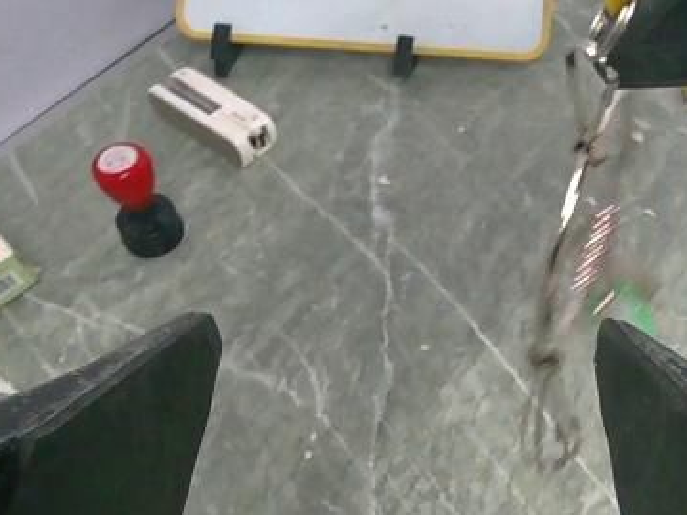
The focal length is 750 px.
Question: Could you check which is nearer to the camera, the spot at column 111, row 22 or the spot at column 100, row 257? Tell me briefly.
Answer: The spot at column 100, row 257 is closer.

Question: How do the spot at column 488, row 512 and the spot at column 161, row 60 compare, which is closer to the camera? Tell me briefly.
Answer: the spot at column 488, row 512

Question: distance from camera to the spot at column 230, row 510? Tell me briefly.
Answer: Maybe 40.8 centimetres.

